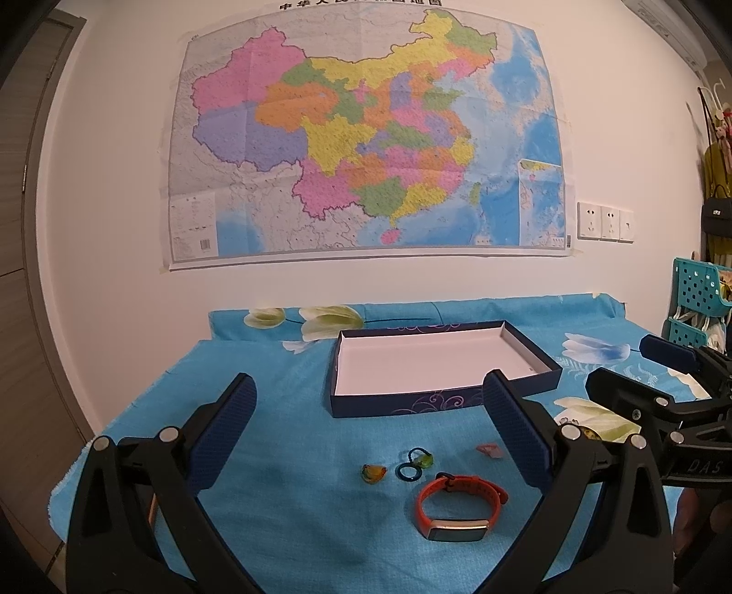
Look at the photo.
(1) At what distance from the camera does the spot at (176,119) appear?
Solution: 44.3 cm
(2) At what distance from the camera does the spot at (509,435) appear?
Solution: 8.0 cm
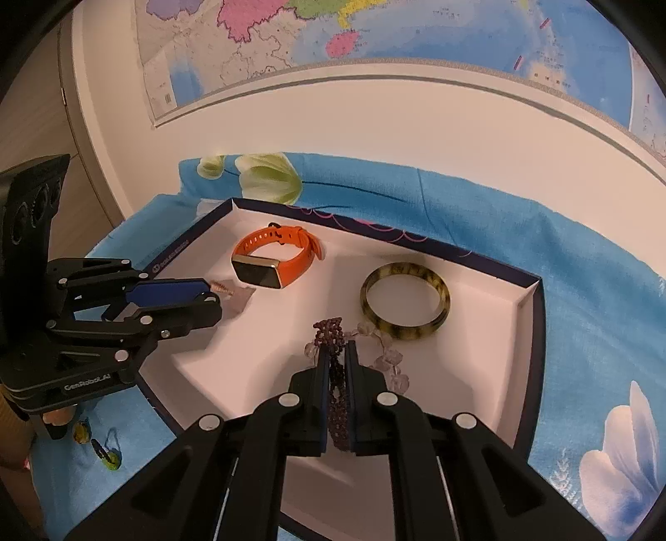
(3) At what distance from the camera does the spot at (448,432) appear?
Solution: 6.6 cm
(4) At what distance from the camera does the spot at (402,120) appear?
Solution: 19.7 cm
